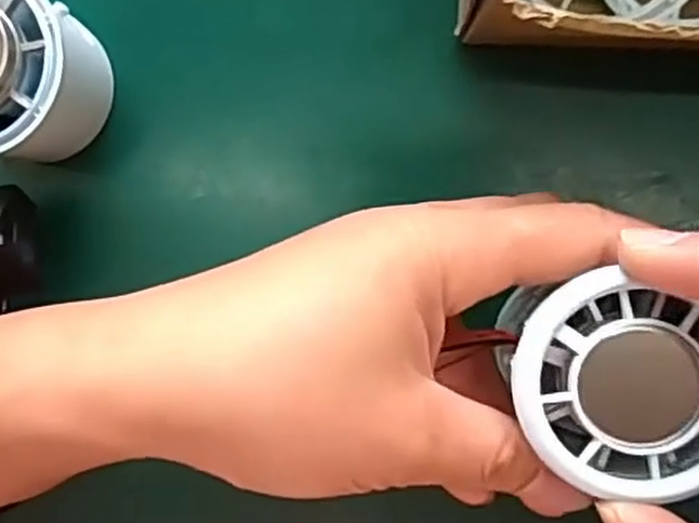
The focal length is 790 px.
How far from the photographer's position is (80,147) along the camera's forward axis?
257 millimetres

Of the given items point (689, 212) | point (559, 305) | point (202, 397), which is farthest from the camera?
point (689, 212)

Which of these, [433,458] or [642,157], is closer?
[433,458]

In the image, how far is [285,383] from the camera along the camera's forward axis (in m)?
0.181

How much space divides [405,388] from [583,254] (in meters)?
0.058

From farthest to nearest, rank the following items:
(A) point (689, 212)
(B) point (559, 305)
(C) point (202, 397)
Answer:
(A) point (689, 212)
(B) point (559, 305)
(C) point (202, 397)

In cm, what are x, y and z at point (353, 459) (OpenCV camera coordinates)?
(0.0, 4.7, 18.9)

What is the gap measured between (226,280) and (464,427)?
0.069 meters

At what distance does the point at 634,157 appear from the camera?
25.9 centimetres

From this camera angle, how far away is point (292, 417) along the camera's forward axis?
0.183 meters

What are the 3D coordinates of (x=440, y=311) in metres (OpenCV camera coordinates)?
(0.021, 0.012, 0.197)

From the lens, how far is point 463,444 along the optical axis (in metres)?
0.200

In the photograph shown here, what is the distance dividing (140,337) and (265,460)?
1.62 inches

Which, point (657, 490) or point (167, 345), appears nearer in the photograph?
point (167, 345)

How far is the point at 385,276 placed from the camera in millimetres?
190

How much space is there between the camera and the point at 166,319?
0.184m

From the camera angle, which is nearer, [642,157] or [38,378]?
[38,378]

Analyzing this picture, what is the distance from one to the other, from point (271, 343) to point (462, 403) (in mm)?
53

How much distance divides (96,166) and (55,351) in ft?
0.332

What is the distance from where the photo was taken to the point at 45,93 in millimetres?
209

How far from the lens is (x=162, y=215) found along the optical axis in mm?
278

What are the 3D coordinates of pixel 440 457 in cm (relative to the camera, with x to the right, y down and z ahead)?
(2.0, 4.7, 19.4)
